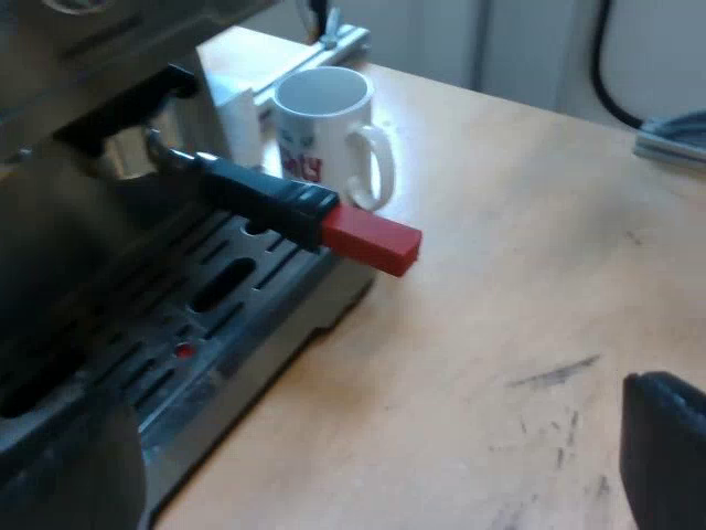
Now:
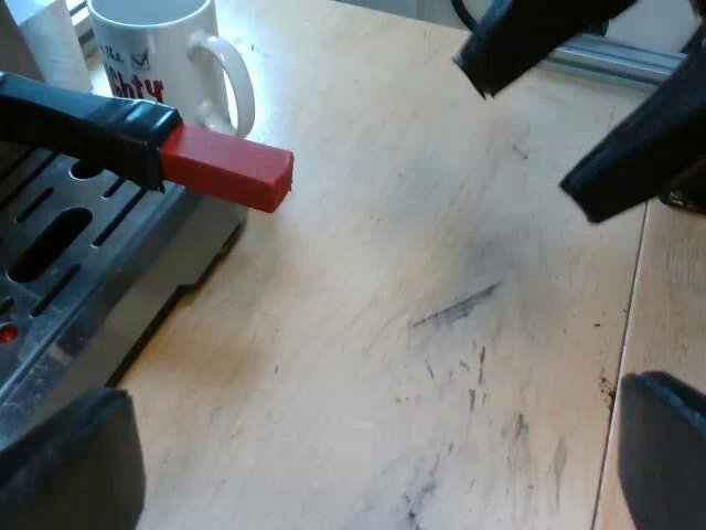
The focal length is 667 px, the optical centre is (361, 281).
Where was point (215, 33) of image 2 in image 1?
[370, 123]
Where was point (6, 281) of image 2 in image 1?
[186, 310]
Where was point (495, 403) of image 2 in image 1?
[581, 464]
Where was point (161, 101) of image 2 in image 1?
[320, 177]
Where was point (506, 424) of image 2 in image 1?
[590, 484]
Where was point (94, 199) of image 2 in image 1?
[259, 252]
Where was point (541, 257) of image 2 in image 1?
[641, 337]
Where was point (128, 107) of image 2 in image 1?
[302, 189]
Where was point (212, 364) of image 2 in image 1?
[335, 397]
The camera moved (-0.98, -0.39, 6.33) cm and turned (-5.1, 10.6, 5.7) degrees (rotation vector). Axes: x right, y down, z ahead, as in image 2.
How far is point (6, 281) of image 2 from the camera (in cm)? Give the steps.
In image 1: (186, 310)
Lens distortion: small
Without the rotation = (186, 310) rotated by (5.1, -10.6, -5.7) degrees = (47, 275)
Shift in x = 47 - 6 = 41 px
Pixels from centre = 47 - 361 = -314 px
Depth = (focal length * move right - pixels from centre * move ahead) / shift = (667 * (-0.98) - (-314) * 6.33) / 41 = (-653.66 - (-1987.62)) / 41 = 1333.96 / 41 = 32.5 cm
